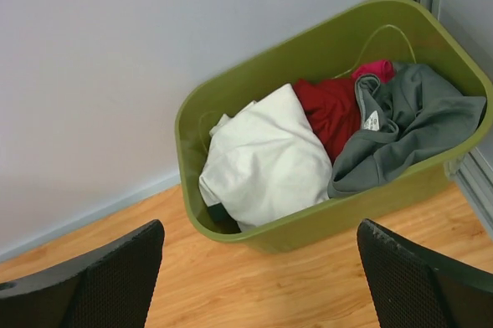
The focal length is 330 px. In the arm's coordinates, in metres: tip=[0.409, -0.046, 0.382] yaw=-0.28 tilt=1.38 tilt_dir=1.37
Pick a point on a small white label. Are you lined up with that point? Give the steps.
Small white label: pixel (372, 122)
Where the gripper would land if it went straight down: (357, 318)
Gap right in the image: about 0.063 m
Gap up in the image: about 0.212 m
Image right, in the arm's axes = (cos(yaw), sin(yaw)) = (cos(-0.28), sin(-0.28)) = (0.961, -0.276)
Image up, in the arm's axes = (-sin(yaw), cos(yaw)) = (0.276, 0.961)
Move = gap right * image right + gap up * image up = 0.063 * (0.961, -0.276) + 0.212 * (0.276, 0.961) = (0.119, 0.186) m
New position = tip + move = (0.409, -0.046) + (0.119, 0.186) = (0.528, 0.140) m
Distance to move = sqrt(0.119^2 + 0.186^2) = 0.221 m
Lined up (within 0.02 m)? 0.221 >= 0.02, so no
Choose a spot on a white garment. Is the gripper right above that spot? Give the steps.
White garment: pixel (268, 168)
Where the gripper would land if it went straight down: (357, 318)
Gap right in the image: about -0.083 m
Gap up in the image: about 0.188 m
Image right, in the arm's axes = (cos(yaw), sin(yaw)) = (cos(-0.28), sin(-0.28)) = (0.961, -0.276)
Image up, in the arm's axes = (-sin(yaw), cos(yaw)) = (0.276, 0.961)
Move = gap right * image right + gap up * image up = -0.083 * (0.961, -0.276) + 0.188 * (0.276, 0.961) = (-0.028, 0.204) m
New position = tip + move = (0.409, -0.046) + (-0.028, 0.204) = (0.381, 0.158) m
Distance to move = sqrt((-0.028)^2 + 0.204^2) = 0.206 m
Lined up (within 0.02 m)? 0.206 >= 0.02, so no
